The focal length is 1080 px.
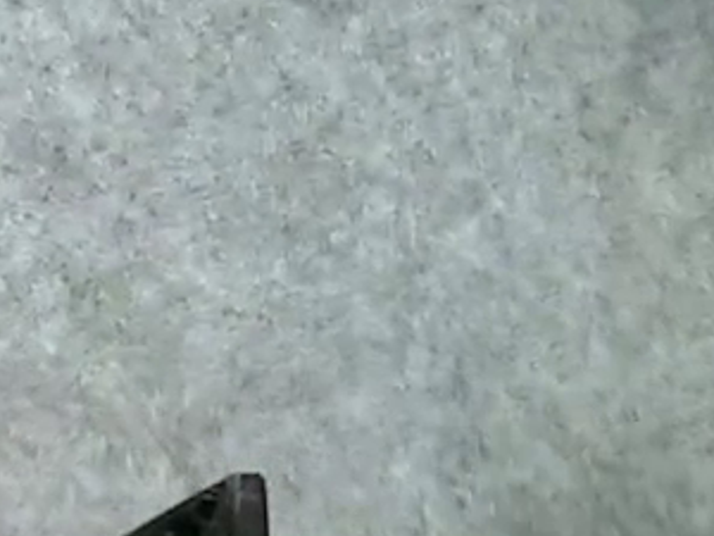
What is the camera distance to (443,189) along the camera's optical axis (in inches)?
7.36

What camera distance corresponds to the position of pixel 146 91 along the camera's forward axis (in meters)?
0.19

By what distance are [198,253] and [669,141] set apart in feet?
0.27

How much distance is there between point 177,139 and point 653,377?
0.09 metres

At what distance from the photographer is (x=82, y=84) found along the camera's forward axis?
19.1 centimetres

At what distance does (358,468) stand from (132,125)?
73 mm

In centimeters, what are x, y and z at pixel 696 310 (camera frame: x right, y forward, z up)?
(5.7, 18.5, -0.7)

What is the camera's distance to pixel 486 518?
19.2 centimetres

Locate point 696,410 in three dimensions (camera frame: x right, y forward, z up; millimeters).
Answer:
(58, 187, -24)

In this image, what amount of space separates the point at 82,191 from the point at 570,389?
0.09 m

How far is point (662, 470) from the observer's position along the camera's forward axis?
0.19 metres

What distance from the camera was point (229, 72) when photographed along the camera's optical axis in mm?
188

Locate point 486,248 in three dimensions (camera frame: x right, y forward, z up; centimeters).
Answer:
(2.2, 18.7, 0.3)

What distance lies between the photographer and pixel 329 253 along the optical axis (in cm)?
19.0

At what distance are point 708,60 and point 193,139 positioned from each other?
86 millimetres

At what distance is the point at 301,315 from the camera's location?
0.629 ft

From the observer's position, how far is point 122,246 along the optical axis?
194 millimetres
